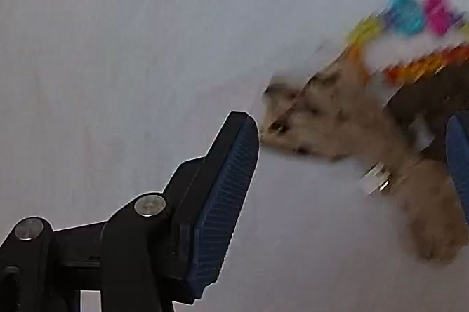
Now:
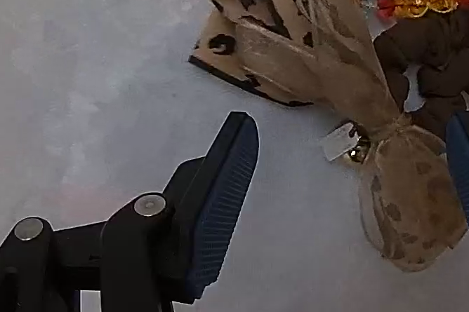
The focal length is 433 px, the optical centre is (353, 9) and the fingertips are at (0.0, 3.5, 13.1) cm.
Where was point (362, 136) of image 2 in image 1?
[390, 173]
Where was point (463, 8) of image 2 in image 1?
[450, 65]
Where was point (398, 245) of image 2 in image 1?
[426, 248]
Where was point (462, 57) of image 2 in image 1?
[454, 102]
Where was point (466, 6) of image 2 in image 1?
[452, 63]
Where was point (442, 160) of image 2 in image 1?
[447, 175]
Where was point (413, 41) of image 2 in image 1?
[413, 102]
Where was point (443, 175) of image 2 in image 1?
[450, 191]
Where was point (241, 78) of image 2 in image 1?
[296, 147]
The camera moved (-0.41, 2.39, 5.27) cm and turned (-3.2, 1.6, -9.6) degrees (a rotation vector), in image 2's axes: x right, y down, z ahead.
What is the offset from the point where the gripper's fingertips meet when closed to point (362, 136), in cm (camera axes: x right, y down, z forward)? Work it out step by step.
Match in image 1: (390, 173)
Lens distortion: too large to triangulate
Depth ≈ 14.2 cm
Right of the camera = (x − centre x) × depth / focal length = (362 − 353) × 14.2 / 433 = 0.3 cm
Down from the camera = (y − centre y) × depth / focal length = (136 − 9) × 14.2 / 433 = 4.2 cm
From the fingertips = (right, down, depth) − fingertips = (0.3, 4.2, 14.2) − (0.0, 3.5, 13.1) = (0.3, 0.7, 1.1) cm
Would the fingertips close on that exact spot? maybe
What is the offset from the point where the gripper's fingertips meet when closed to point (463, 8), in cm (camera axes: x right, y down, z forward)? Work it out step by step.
Match in image 1: (450, 65)
Lens distortion: small
Corrected for the turn = (450, 65) rotated by (3.2, -1.6, 9.6) degrees = (428, 55)
Parallax in y = 55 − 8 = 47 px
Pixels from centre = 55 − 9 = 46 px
Depth = (focal length × move down − pixels from centre × move ahead) / parallax = (433 × 2.39 − 46 × 5.27) / 47 = (1034.87 − 242.42) / 47 = 792.45 / 47 = 16.9 cm
Right of the camera = (x − centre x) × depth / focal length = (463 − 353) × 16.9 / 433 = 4.3 cm
Down from the camera = (y − centre y) × depth / focal length = (8 − 9) × 16.9 / 433 = 0.0 cm
From the fingertips = (right, down, depth) − fingertips = (4.3, 0.0, 16.9) − (0.0, 3.5, 13.1) = (4.3, -3.5, 3.8) cm
Would the fingertips close on that exact spot? no
